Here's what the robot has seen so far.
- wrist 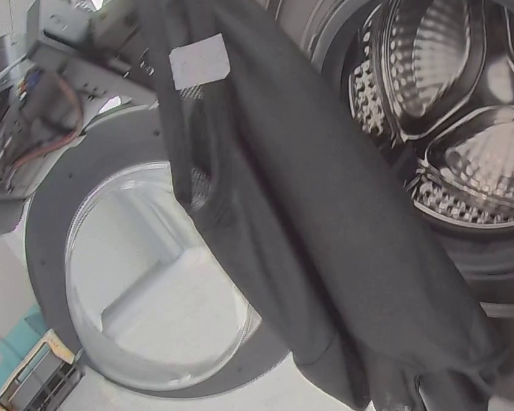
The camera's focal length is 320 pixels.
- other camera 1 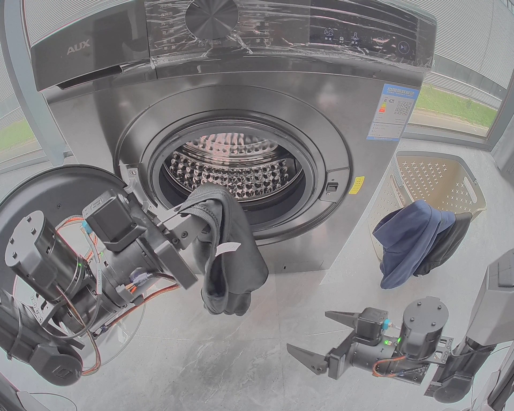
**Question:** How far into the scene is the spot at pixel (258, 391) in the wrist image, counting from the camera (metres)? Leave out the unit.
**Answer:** 0.824

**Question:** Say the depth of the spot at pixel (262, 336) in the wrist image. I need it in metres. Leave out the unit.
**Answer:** 0.463

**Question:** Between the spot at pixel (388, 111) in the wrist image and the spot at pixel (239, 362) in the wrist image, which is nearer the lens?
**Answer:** spot at pixel (239, 362) in the wrist image

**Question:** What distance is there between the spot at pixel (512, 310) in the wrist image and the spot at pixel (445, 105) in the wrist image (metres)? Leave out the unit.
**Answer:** 0.408

